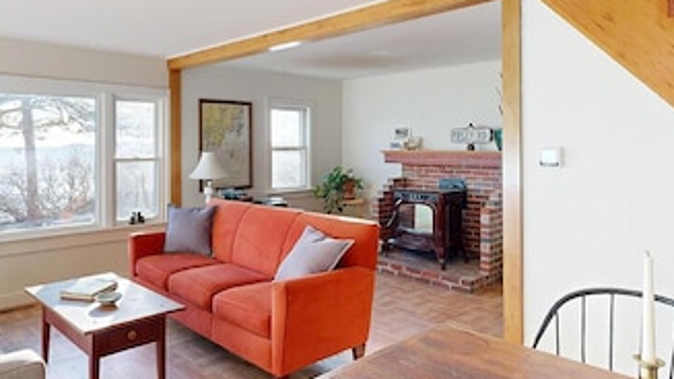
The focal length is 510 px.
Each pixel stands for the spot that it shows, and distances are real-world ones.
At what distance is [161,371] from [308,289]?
887 mm

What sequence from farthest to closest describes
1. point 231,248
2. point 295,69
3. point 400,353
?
point 295,69 > point 231,248 > point 400,353

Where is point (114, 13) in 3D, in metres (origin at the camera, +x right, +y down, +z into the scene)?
(-1.55, -1.22, 3.21)

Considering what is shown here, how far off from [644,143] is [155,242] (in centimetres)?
322

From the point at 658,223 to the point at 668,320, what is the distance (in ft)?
1.35

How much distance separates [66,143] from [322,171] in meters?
3.41

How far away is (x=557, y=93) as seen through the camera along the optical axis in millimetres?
2571

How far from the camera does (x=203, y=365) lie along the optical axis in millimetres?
3032

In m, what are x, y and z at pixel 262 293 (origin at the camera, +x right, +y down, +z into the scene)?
(-0.45, 0.58, 2.94)

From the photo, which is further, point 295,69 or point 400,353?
point 295,69

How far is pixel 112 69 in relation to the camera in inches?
175

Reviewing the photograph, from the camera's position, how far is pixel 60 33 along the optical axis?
3727mm

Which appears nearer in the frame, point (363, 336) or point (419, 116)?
point (363, 336)

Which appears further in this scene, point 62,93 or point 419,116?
point 419,116

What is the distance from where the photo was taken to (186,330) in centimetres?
354

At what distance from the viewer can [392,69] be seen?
6.10 metres

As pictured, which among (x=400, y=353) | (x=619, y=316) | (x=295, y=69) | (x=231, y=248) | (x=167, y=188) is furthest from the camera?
(x=295, y=69)

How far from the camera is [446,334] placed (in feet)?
5.30

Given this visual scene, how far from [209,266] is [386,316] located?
146 cm

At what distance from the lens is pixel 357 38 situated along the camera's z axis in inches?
173

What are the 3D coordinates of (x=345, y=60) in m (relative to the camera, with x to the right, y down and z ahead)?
(0.06, -1.43, 5.49)

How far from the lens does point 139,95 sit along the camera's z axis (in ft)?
15.4

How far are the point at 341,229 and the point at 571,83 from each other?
145 centimetres
